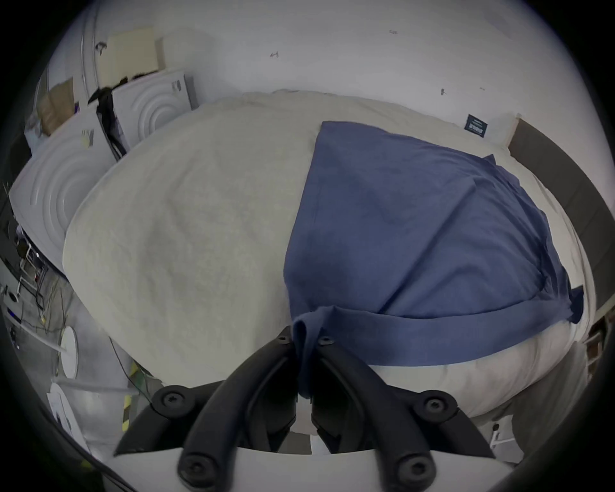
Of point (368, 152) and point (291, 245), the one farther from the camera is point (368, 152).
Of point (179, 292) and point (185, 127), the one farther from the camera is point (185, 127).
Of point (215, 312) and point (239, 110), the one farther from the camera is point (239, 110).
Point (269, 260) is at a depth of 15.9 cm.
